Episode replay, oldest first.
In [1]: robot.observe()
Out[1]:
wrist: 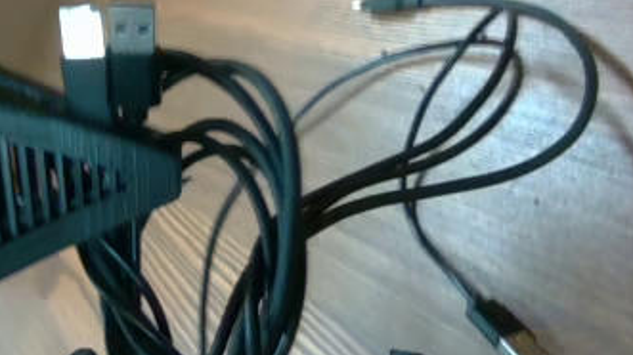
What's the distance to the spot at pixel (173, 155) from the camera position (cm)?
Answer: The spot at pixel (173, 155) sits about 17.3 centimeters away.
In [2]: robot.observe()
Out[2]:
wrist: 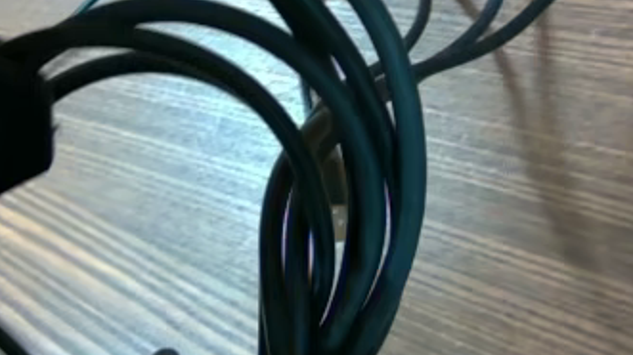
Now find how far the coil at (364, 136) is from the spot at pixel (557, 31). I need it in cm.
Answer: About 12.0 centimeters apart.
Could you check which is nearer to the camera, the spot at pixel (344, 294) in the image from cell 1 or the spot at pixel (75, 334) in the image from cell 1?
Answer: the spot at pixel (344, 294) in the image from cell 1
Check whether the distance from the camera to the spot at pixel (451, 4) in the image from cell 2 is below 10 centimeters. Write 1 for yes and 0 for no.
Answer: 0
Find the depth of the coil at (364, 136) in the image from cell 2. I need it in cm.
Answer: 9.1 centimeters or so.
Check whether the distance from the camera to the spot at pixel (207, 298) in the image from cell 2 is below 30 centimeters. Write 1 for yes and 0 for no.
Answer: 1
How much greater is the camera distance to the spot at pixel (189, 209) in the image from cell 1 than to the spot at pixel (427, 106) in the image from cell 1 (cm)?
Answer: 11.1 centimeters farther.
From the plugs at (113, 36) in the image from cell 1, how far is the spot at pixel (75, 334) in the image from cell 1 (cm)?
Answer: I get 36.8 centimeters.
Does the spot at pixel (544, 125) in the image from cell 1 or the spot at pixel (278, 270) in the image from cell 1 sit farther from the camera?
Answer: The spot at pixel (544, 125) in the image from cell 1 is deeper.
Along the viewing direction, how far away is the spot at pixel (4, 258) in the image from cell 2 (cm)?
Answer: 26.7 centimeters from the camera.
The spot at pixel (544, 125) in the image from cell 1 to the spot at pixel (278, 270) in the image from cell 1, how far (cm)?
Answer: Straight line: 15.1 centimeters.
